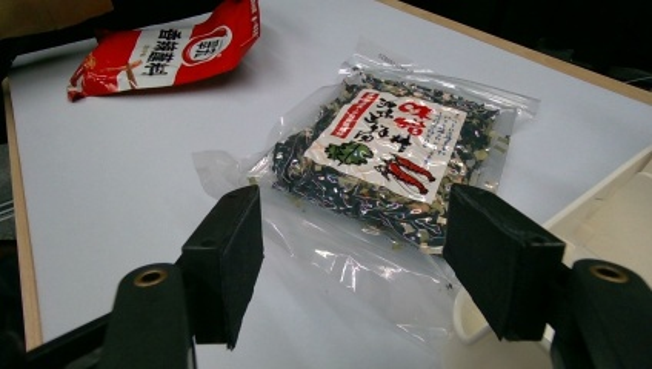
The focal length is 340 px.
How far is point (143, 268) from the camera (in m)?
0.066
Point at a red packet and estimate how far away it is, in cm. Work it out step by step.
Pixel: (163, 57)
Edge pixels: (70, 81), (259, 26)
Size in the image = √((259 - 70)² + (81 - 26)²) = 197 px
Physical size ≈ 21.3 cm
Distance from the camera = focal length · physical size / size in the image = 340 · 21.3 / 197 = 36.8 cm
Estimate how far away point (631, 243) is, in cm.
18.4
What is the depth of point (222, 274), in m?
0.068
